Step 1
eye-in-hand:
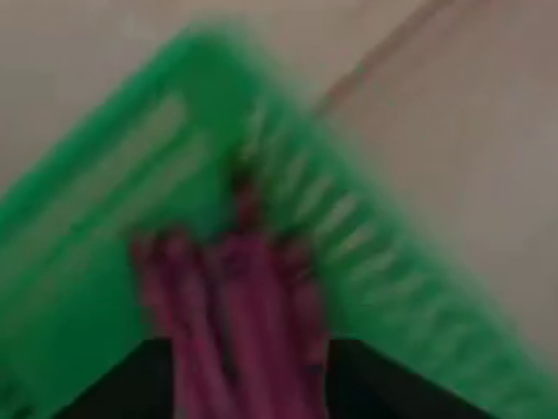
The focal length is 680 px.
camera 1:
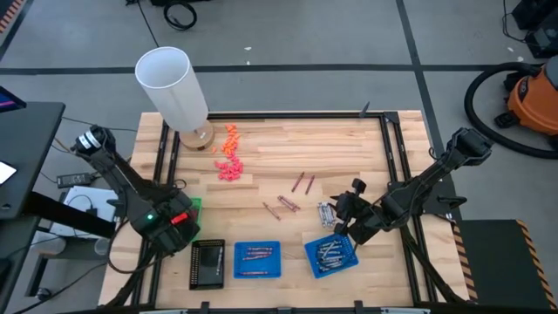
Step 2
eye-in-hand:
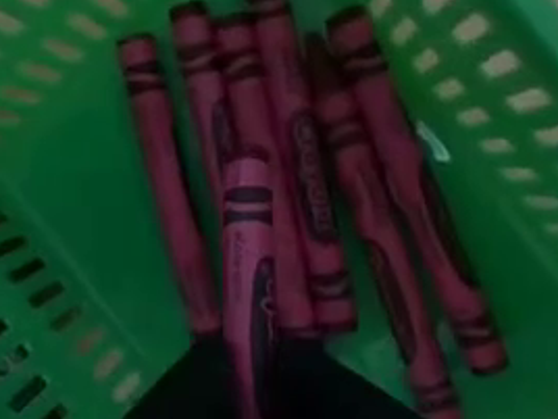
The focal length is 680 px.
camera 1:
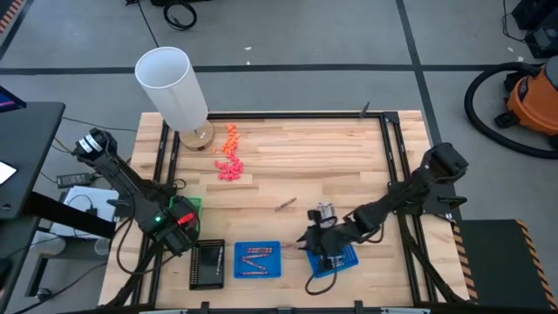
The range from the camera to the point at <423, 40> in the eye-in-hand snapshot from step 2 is 12.6cm.
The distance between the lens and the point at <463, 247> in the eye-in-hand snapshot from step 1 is 19.1cm.
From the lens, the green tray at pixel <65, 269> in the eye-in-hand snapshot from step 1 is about 17.3cm away.
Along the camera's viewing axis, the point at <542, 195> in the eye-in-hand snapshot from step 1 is 19.2cm out.
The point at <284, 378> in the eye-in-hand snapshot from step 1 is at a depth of 17.3cm.
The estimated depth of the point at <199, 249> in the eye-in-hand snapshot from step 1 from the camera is 17.9cm.
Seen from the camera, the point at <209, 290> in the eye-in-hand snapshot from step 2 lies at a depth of 14.9cm.
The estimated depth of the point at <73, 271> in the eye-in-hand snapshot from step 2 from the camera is 16.0cm.
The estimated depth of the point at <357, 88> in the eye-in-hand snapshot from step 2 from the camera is 14.2cm.
